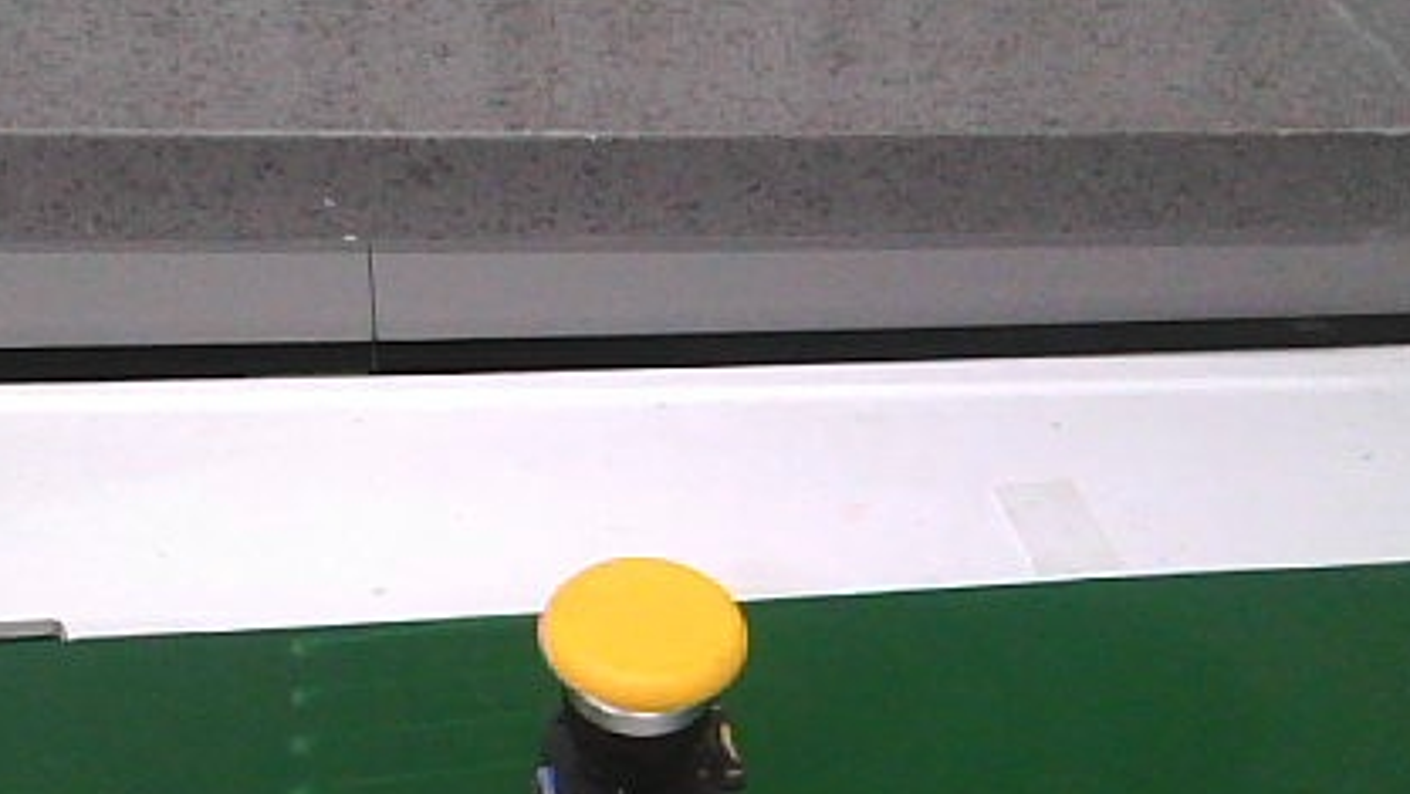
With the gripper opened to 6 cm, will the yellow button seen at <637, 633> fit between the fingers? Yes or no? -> Yes
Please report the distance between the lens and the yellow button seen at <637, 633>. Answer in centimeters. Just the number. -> 30.5
